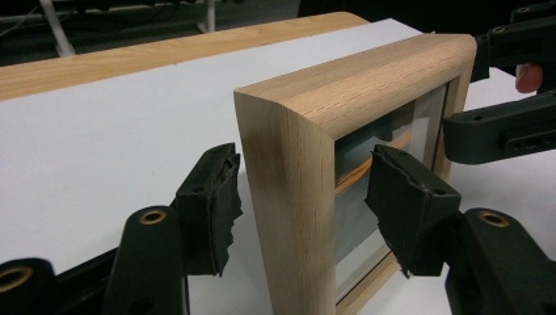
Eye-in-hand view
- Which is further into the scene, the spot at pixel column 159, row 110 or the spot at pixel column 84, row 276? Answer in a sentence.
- Looking at the spot at pixel column 159, row 110 and the spot at pixel column 84, row 276, the one further back is the spot at pixel column 159, row 110.
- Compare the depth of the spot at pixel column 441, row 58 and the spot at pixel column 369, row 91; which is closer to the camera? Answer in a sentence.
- Out of the spot at pixel column 441, row 58 and the spot at pixel column 369, row 91, closest to the camera is the spot at pixel column 369, row 91.
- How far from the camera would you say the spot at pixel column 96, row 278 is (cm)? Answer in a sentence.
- From where the picture was taken, the spot at pixel column 96, row 278 is about 6.2 centimeters away.
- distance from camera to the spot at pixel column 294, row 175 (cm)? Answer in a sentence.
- Looking through the camera, the spot at pixel column 294, row 175 is about 7.6 centimeters away.
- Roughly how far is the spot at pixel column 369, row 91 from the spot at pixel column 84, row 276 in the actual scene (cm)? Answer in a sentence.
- The distance separating the spot at pixel column 369, row 91 and the spot at pixel column 84, row 276 is roughly 9.0 centimeters.
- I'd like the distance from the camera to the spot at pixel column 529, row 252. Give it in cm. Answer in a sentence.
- From the viewpoint of this photo, the spot at pixel column 529, row 252 is 5.4 centimeters away.
